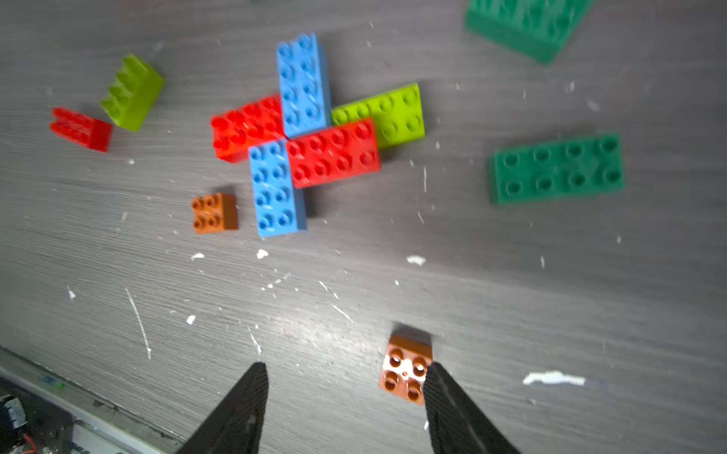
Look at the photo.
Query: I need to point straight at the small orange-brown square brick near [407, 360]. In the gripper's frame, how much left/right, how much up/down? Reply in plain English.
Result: To line the gripper up with the small orange-brown square brick near [407, 360] in its own frame, it should move 0.039 m right and 0.067 m down.
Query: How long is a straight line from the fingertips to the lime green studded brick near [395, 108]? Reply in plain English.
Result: Straight-line range from the fingertips to the lime green studded brick near [395, 108]: 0.154 m.
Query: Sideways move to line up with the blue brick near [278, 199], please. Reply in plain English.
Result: Relative to the jaws, the side-to-side position of the blue brick near [278, 199] is 0.053 m left.
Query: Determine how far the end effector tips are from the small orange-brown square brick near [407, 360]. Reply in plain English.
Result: The gap from the gripper tips to the small orange-brown square brick near [407, 360] is around 0.097 m.
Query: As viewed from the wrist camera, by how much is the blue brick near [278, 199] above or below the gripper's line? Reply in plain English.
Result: The vertical component of the blue brick near [278, 199]'s offset from the gripper axis, in the wrist image, is 0.023 m up.
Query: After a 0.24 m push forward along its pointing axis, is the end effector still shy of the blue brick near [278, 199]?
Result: Nope.
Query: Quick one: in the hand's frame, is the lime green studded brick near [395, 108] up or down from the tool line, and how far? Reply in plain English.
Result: The gripper's vertical error to the lime green studded brick near [395, 108], expressed in its own frame, is 0.079 m up.
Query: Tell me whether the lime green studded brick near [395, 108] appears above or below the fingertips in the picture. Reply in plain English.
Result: In the picture, the lime green studded brick near [395, 108] is above the fingertips.
